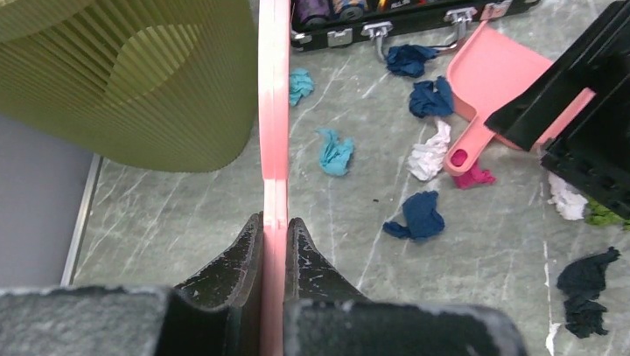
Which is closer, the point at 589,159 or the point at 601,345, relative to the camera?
the point at 589,159

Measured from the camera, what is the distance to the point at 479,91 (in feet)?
1.448

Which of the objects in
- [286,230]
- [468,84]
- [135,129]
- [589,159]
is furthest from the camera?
[468,84]

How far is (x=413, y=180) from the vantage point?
419 mm

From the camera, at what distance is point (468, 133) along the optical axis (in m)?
0.397

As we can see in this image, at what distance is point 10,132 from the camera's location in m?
0.364

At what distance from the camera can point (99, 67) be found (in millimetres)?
213

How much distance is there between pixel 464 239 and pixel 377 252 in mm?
91

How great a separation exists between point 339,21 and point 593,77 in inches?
10.59

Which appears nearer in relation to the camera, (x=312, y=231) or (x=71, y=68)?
(x=71, y=68)

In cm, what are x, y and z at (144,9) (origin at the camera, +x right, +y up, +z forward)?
(-9.5, 9.4, 20.4)

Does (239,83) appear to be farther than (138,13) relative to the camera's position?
Yes

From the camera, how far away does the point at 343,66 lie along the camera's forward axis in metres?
0.464

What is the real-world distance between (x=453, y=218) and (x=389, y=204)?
0.222ft

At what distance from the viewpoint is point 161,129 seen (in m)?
0.296

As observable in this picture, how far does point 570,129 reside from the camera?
0.239 metres

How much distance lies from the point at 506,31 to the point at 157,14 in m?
0.412

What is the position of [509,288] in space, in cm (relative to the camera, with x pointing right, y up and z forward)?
(19.4, -11.0, 38.3)

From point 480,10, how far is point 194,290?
0.474 meters

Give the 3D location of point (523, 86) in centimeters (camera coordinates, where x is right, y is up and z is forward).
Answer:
(23.8, 10.5, 44.0)

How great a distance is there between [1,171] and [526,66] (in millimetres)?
577

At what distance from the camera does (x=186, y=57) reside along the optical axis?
256mm

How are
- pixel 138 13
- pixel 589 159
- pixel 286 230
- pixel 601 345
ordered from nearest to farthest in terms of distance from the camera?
1. pixel 286 230
2. pixel 138 13
3. pixel 589 159
4. pixel 601 345
